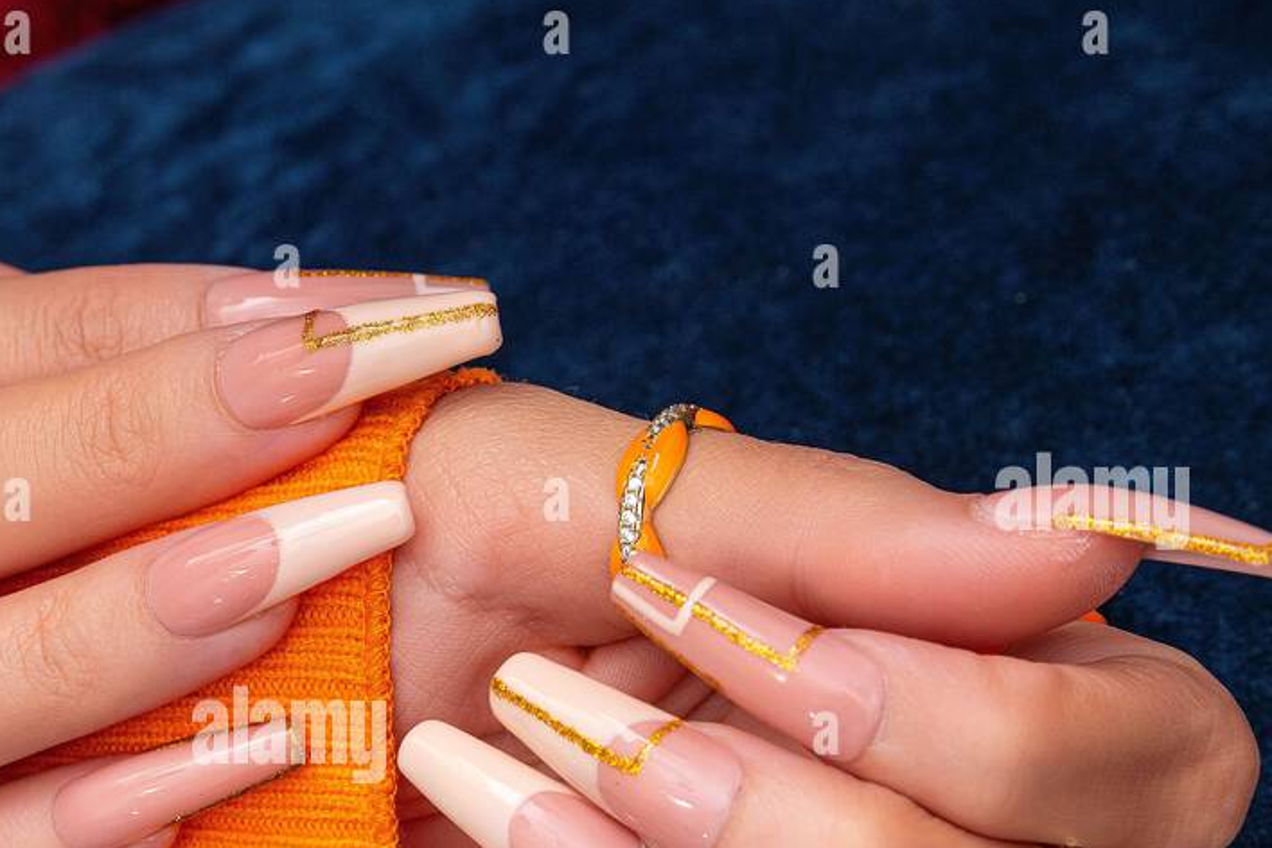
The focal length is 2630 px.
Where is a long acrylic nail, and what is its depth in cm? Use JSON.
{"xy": [1143, 527], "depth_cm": 23.9}
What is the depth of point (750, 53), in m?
0.372
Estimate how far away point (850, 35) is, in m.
0.370
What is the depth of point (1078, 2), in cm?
36.3
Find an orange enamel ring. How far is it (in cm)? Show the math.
Position in the image: (654, 475)
Edges: (608, 575), (689, 403)
Size in pixels = √((689 − 608)² + (575 − 403)²) = 190 px
True size ≈ 1.9 cm
Depth = focal length × true size ÷ size in pixels = 2630 × 1.9 ÷ 190 = 26.3 cm
